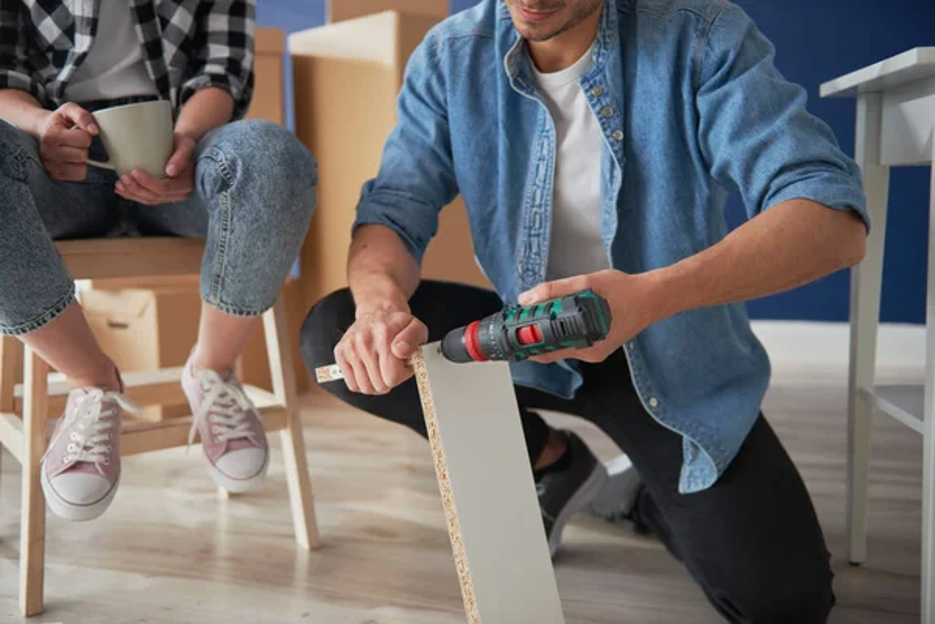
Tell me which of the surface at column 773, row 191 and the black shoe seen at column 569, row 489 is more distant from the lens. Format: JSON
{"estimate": "black shoe seen at column 569, row 489"}
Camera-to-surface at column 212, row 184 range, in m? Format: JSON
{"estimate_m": 2.25}
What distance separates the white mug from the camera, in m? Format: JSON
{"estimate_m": 2.20}
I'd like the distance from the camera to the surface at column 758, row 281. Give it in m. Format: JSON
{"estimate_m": 1.98}
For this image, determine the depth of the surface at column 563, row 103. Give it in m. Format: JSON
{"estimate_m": 2.28}
